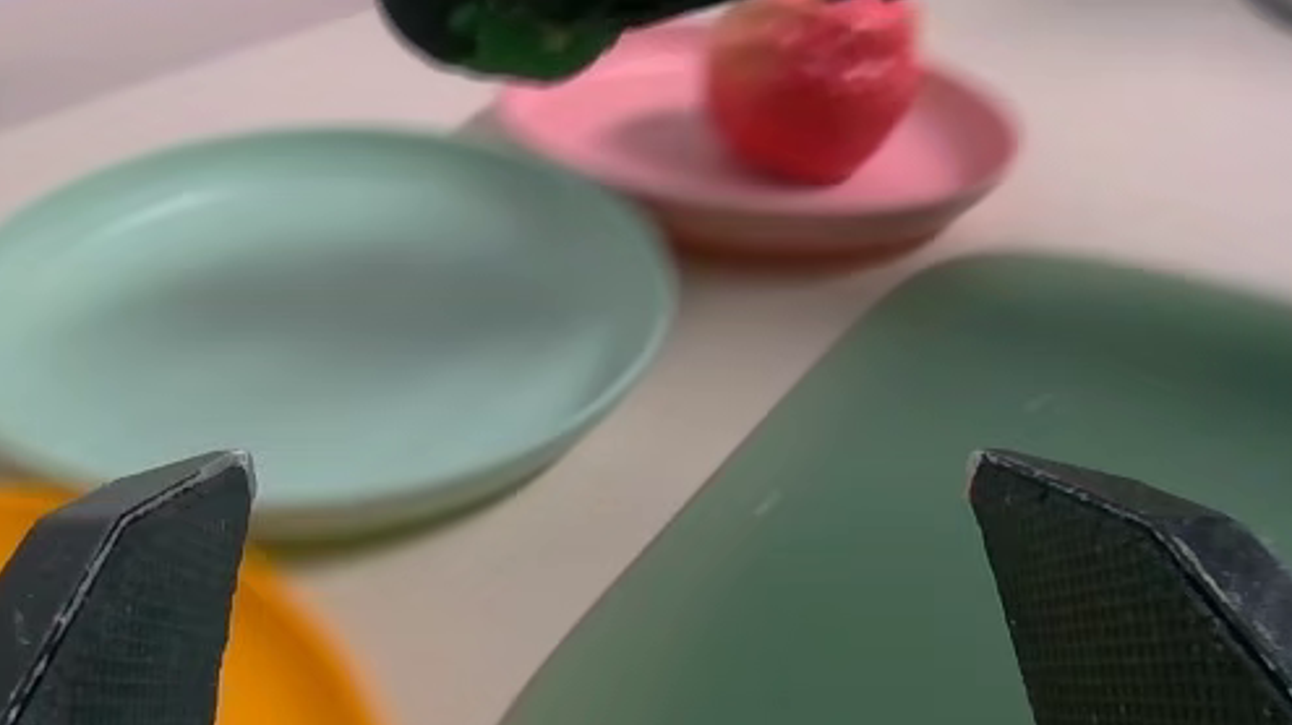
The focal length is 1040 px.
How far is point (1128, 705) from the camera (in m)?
0.08
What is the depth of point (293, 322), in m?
0.29
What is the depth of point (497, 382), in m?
0.27
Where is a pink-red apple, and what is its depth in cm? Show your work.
Position in the image: (810, 76)
Edges: (705, 69), (917, 99)
Apparent size = sqrt((917 - 705)^2 + (99 - 69)^2) = 214 px
Real size: about 7.4 cm
Depth = focal length * real size / apparent size = 1040 * 7.4 / 214 = 36.0 cm
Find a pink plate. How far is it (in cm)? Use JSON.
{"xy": [920, 160], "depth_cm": 38.5}
